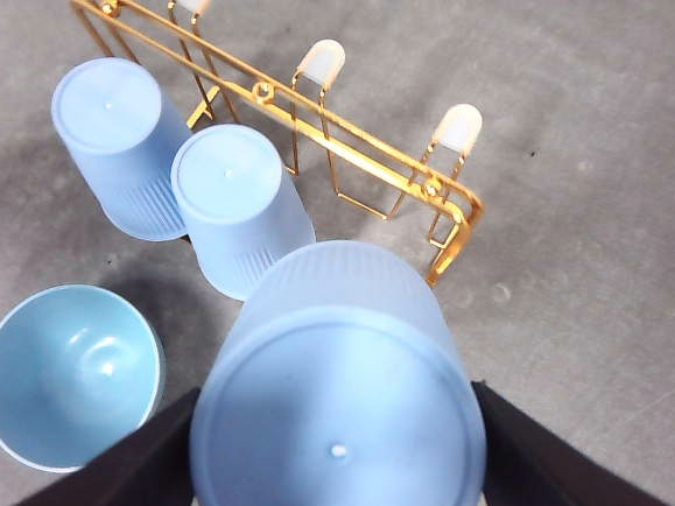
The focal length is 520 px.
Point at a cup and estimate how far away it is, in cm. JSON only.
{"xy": [120, 127], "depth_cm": 27.6}
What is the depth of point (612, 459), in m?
0.369
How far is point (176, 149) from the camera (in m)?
0.297
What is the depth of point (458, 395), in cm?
9.6
